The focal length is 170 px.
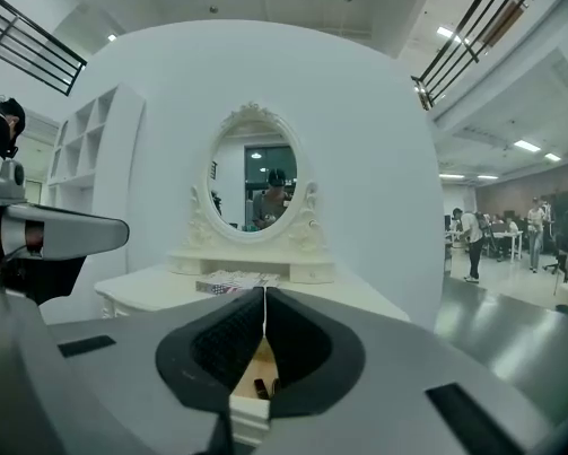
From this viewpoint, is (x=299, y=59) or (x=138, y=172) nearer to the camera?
(x=299, y=59)

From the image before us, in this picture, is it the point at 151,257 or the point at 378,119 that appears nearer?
the point at 378,119

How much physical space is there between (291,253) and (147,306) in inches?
22.60

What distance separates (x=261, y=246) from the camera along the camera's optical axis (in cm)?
77.3

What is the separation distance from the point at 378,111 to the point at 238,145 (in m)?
0.80

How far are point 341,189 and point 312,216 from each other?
0.19 metres

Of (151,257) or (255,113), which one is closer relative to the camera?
(255,113)

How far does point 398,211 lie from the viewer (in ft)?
2.52

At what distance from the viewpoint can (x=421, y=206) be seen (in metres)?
0.77

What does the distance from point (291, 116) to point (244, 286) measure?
2.664ft

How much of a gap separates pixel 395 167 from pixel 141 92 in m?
1.85

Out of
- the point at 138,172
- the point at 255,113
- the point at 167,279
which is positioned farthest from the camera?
the point at 138,172

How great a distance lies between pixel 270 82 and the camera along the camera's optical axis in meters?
0.76

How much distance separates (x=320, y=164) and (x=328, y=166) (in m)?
0.04

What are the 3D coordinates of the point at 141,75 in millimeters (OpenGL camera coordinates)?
(-1196, 1274, -796)

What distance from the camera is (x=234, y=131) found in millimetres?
793

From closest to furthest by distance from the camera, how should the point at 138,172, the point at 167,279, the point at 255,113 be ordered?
the point at 167,279 → the point at 255,113 → the point at 138,172

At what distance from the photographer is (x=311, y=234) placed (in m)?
0.76

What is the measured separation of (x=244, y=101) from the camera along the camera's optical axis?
0.78 metres

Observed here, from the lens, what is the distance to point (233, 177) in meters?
0.82

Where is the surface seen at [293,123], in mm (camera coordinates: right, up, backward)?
(56, 525, -770)

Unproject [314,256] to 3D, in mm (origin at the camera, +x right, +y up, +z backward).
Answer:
(130, -126, -732)

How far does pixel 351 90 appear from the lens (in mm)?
756
